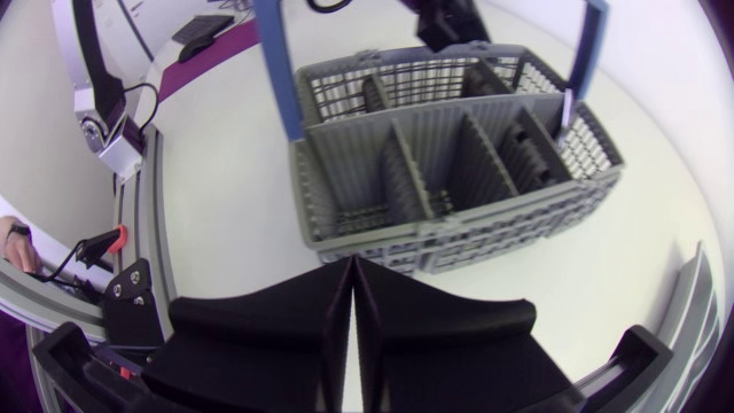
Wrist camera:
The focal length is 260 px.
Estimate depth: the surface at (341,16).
20.7in

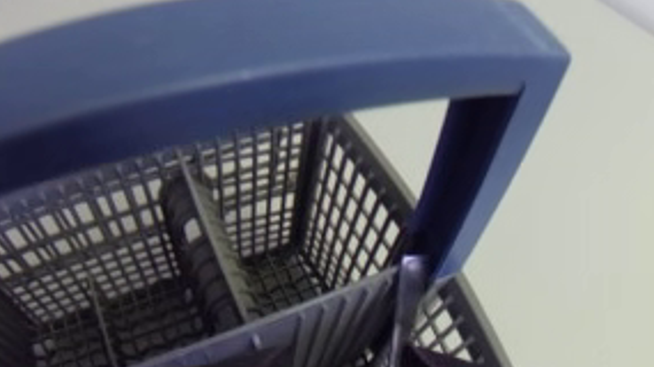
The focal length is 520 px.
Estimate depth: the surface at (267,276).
10.5in

